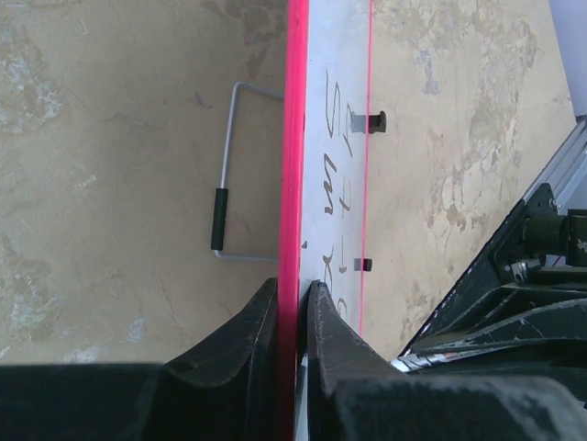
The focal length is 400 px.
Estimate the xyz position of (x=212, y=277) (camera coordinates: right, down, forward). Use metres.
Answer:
(-0.070, 0.049, 0.347)

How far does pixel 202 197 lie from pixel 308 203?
0.22 m

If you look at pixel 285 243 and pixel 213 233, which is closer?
pixel 285 243

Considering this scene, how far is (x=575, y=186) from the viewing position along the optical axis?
28.13 inches

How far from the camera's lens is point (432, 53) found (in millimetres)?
485

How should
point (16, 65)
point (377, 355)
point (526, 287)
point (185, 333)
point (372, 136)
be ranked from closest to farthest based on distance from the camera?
point (377, 355), point (526, 287), point (16, 65), point (185, 333), point (372, 136)

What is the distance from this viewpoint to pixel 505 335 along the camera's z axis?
22.5cm

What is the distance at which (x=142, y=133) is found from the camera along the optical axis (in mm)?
311

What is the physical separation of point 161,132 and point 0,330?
17.5cm

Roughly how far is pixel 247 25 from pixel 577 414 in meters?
0.38

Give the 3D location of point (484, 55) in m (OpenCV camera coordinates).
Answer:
(0.274, -0.236, 0.547)

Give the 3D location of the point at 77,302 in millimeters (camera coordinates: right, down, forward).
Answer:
(-156, 60, 293)

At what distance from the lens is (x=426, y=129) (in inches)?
19.20

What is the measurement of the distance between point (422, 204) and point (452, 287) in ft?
0.44

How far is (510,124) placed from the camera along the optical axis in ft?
1.94

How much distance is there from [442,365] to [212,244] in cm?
20.5

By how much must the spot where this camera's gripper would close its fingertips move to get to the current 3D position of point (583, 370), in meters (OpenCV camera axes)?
(0.151, 0.053, 0.047)

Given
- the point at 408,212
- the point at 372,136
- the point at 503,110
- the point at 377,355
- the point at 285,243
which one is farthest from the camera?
the point at 503,110

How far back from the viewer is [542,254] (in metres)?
0.58

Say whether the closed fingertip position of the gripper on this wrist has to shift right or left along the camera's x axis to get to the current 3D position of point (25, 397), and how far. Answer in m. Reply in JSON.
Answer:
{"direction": "left", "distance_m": 0.023}

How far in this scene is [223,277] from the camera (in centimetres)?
35.2

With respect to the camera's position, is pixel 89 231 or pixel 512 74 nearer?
pixel 89 231

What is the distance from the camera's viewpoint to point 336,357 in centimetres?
7.9

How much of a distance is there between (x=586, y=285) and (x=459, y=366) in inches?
3.50

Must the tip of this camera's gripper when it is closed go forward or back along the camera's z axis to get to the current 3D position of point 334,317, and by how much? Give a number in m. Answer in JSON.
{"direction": "back", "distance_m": 0.043}

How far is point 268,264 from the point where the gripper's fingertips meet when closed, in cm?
23.0
